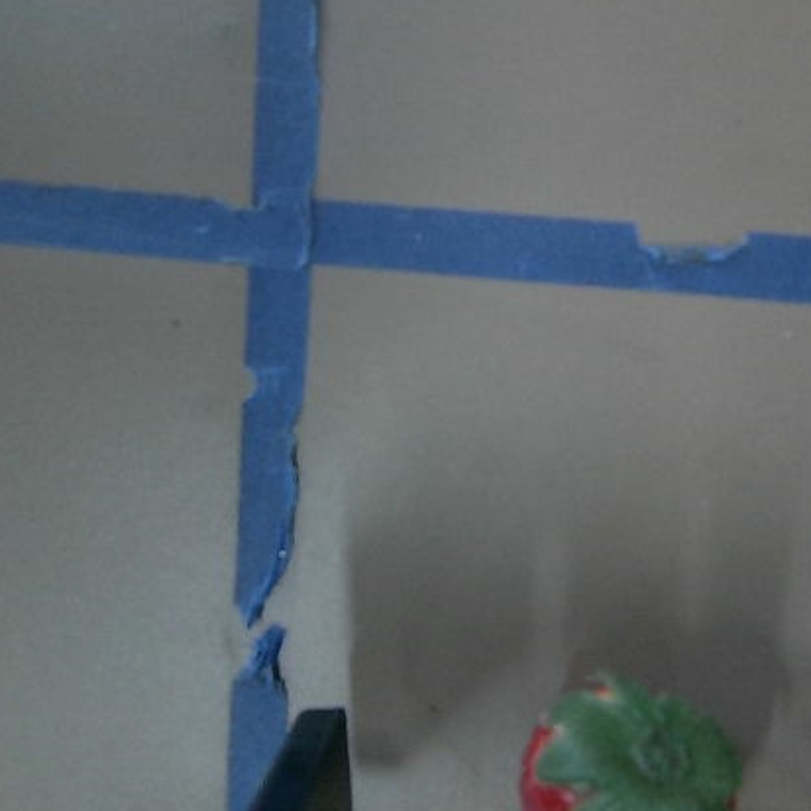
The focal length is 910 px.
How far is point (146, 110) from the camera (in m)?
0.139
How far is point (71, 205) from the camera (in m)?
0.142
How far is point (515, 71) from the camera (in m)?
0.134
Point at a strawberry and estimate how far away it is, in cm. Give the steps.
Pixel: (629, 774)
Endpoints: (523, 774), (739, 774)
Size in pixels = 739 - 523 = 216 px
Real size ≈ 3.1 cm
Distance from the camera = focal length * real size / size in pixels = 910 * 3.1 / 216 = 13.1 cm
